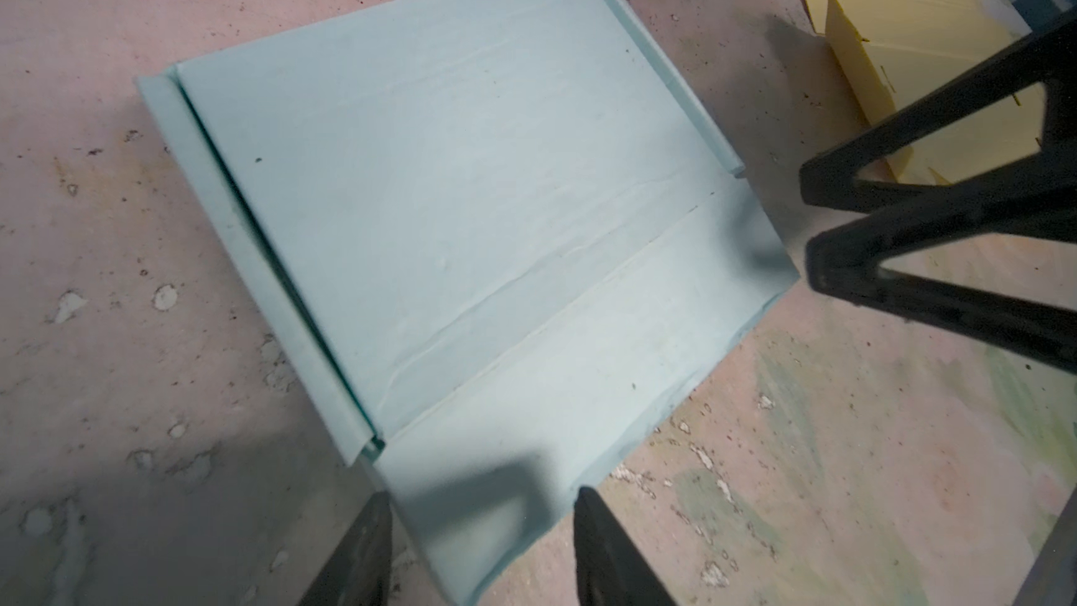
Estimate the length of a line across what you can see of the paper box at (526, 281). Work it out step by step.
True span ~ 14.5 cm
Opposite edges: (372, 8), (625, 457)
Span in the image = sqrt((625 - 372)**2 + (457 - 8)**2) = 515 px
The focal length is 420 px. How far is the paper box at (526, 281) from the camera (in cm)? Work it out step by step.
Depth = focal length * true span / span in the image = 420 * 14.5 / 515 = 11.8 cm
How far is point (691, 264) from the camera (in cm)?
13.5
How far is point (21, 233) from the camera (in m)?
0.122
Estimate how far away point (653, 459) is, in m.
0.154
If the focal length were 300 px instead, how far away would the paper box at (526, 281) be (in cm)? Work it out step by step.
Depth = focal length * true span / span in the image = 300 * 14.5 / 515 = 8.4 cm
